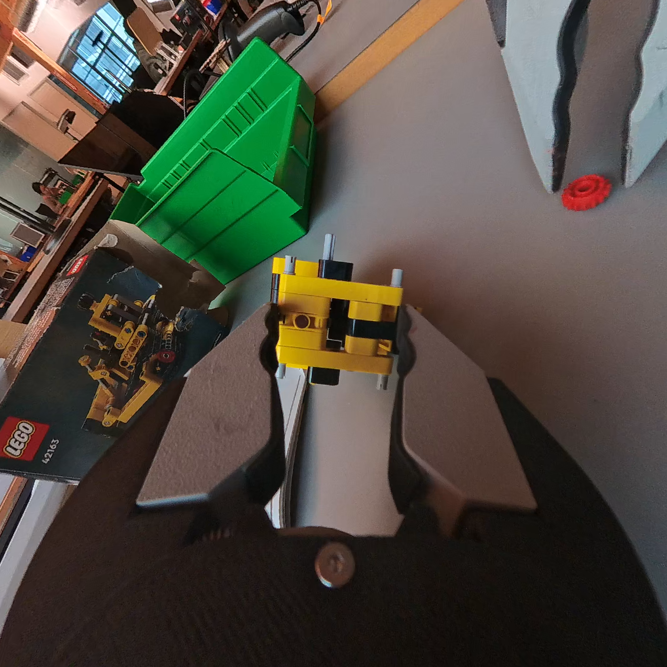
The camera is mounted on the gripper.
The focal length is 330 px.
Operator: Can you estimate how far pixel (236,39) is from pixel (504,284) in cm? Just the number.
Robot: 68.6
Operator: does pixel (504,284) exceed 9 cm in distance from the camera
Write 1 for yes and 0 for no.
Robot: 1
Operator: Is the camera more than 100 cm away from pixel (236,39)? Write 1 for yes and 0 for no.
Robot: 0
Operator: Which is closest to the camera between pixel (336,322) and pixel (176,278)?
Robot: pixel (336,322)
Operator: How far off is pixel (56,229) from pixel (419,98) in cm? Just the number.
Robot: 226.8
